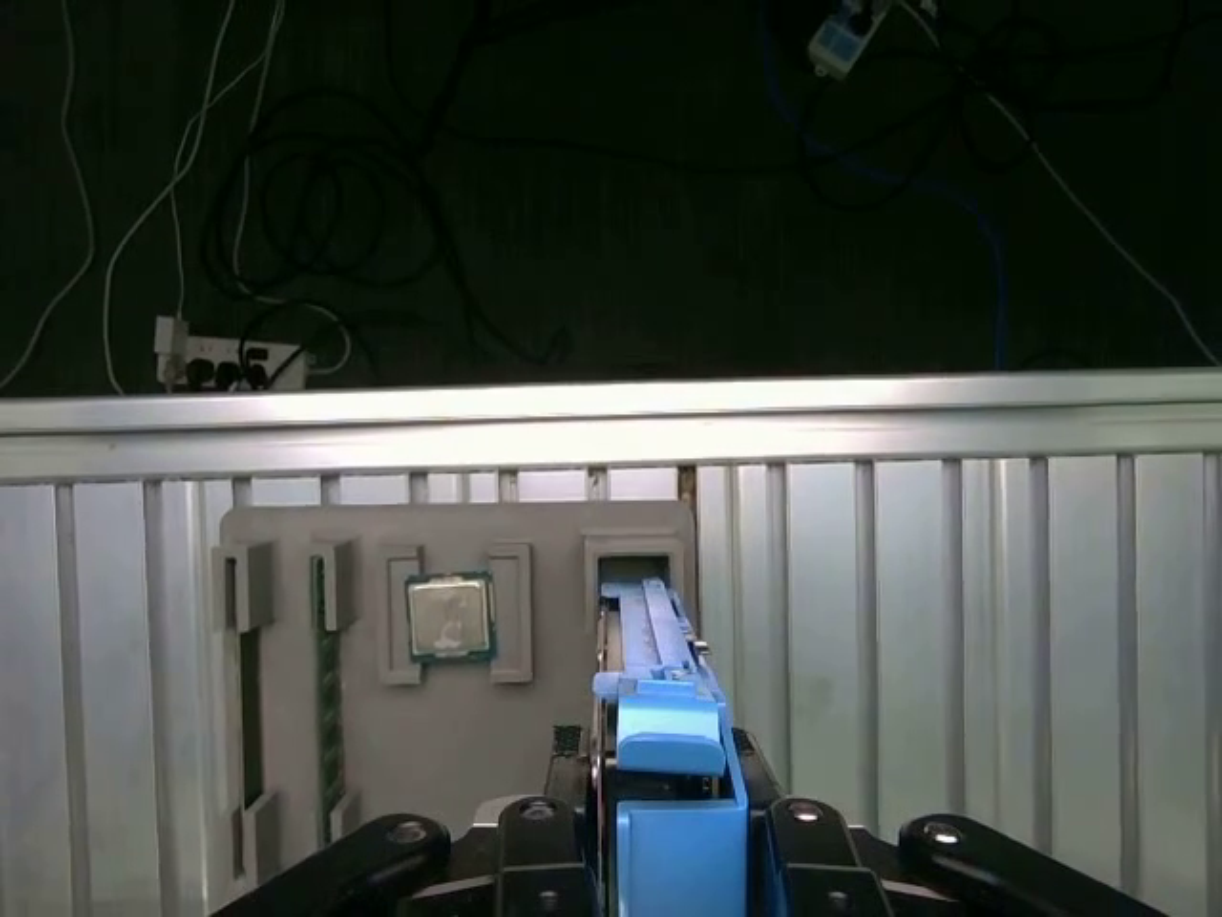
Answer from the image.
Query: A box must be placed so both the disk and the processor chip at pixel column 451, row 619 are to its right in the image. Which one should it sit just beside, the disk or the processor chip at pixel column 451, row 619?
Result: The processor chip.
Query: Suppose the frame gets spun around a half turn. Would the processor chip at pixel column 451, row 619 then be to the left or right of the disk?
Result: Right.
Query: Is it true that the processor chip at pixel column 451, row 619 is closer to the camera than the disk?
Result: No.
